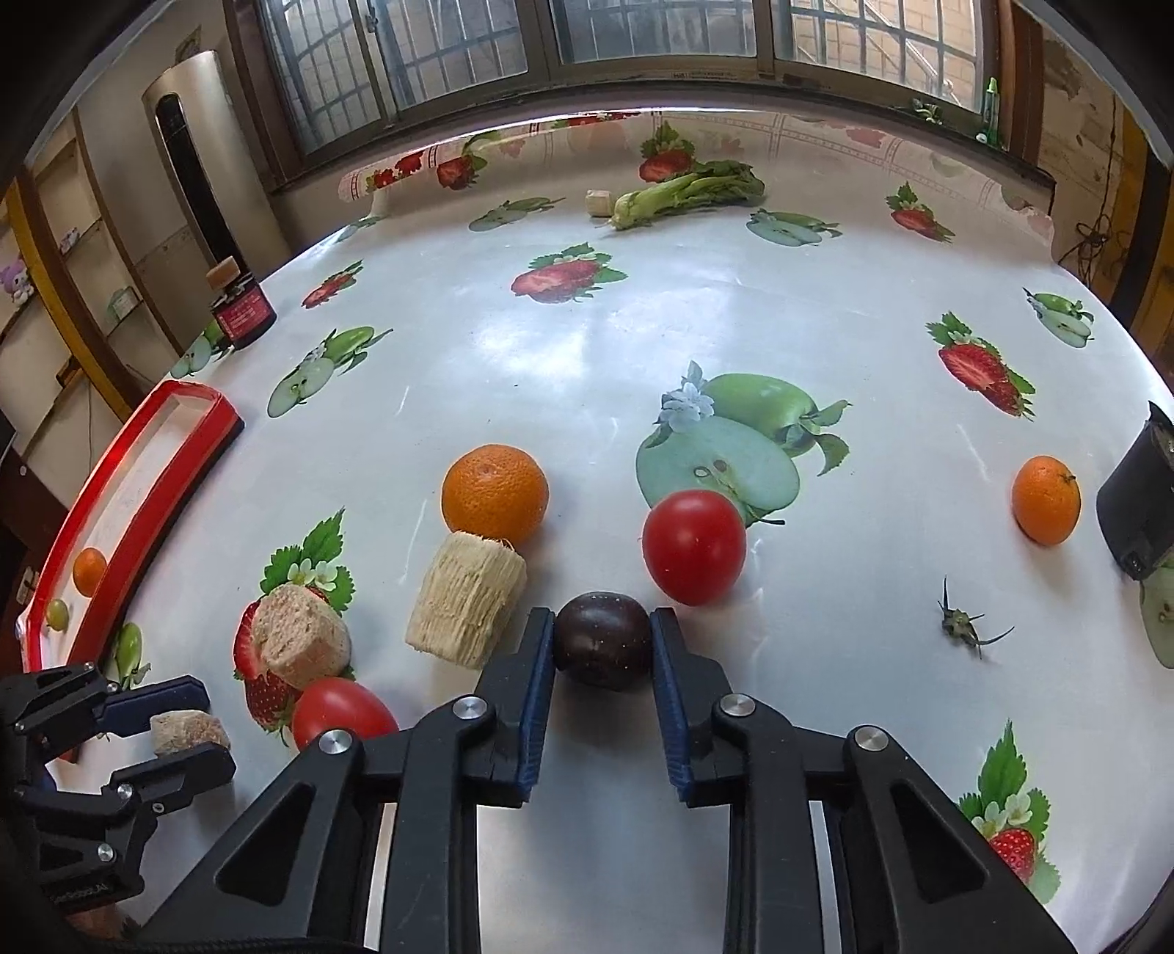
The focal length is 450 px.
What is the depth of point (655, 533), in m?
0.123
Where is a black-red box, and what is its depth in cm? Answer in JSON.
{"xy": [243, 312], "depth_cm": 30.4}
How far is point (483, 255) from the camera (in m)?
0.315
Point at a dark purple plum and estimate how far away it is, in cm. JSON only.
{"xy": [602, 641], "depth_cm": 10.9}
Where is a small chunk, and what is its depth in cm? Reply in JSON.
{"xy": [599, 201], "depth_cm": 31.9}
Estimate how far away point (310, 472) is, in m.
0.193
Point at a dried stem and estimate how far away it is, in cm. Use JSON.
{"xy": [962, 624], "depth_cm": 11.1}
